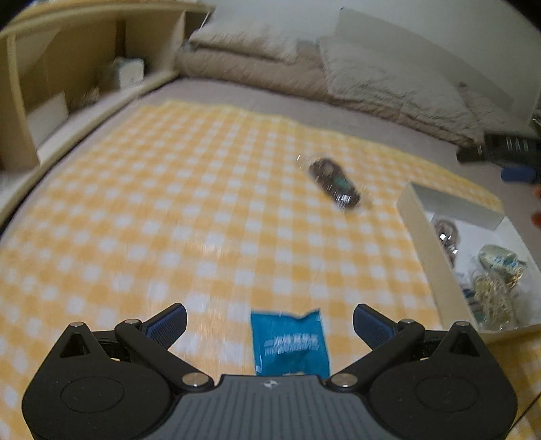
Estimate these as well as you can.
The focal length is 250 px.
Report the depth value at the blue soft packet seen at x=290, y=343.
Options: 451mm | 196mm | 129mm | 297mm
196mm
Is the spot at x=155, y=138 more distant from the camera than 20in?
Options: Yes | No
No
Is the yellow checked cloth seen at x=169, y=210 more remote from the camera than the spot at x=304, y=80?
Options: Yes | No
No
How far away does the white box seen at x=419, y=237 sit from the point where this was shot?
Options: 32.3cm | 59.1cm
32.3cm
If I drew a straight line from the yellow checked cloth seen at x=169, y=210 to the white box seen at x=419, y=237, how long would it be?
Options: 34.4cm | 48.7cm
34.4cm
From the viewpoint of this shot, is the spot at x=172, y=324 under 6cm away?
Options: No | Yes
No
